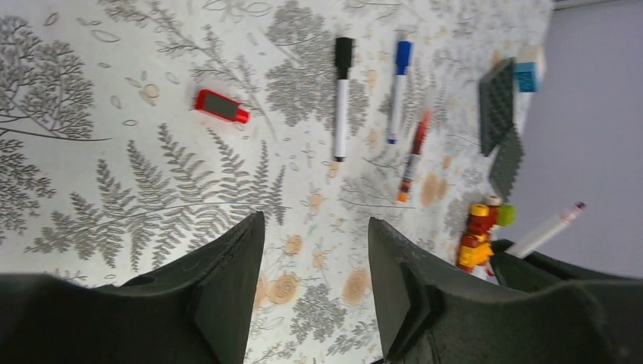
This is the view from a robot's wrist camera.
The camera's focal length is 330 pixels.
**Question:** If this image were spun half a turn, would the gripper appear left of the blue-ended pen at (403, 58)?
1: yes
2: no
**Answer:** 2

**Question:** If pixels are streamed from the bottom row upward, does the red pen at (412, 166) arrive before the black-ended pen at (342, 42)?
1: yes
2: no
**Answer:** 1

